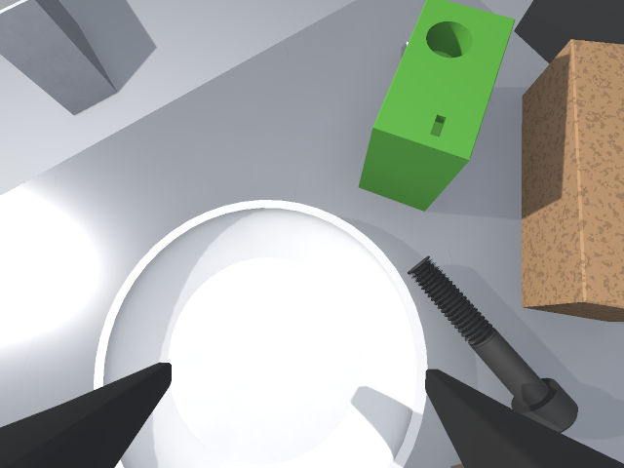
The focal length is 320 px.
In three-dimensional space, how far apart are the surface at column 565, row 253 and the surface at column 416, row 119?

About 96 mm

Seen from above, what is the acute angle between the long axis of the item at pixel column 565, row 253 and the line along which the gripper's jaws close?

About 82 degrees

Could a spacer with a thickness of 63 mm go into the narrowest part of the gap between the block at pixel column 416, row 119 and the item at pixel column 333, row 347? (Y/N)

N

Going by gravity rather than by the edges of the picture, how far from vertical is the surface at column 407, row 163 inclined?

About 0 degrees

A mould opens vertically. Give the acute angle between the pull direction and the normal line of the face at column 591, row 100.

About 0 degrees

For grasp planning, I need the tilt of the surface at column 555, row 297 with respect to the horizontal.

About 90 degrees

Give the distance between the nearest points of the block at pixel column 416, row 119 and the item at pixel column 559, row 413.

About 31 mm

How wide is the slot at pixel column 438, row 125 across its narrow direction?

About 4 mm

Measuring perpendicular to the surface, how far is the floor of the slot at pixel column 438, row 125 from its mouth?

About 5 mm

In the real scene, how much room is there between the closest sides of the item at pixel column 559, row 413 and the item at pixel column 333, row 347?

About 7 mm

